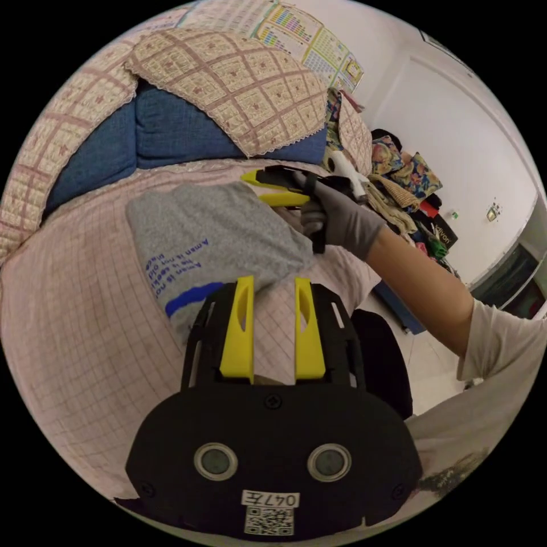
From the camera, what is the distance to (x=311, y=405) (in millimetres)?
45

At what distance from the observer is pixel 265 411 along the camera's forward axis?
1.74 inches

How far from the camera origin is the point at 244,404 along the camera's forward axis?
4.6cm
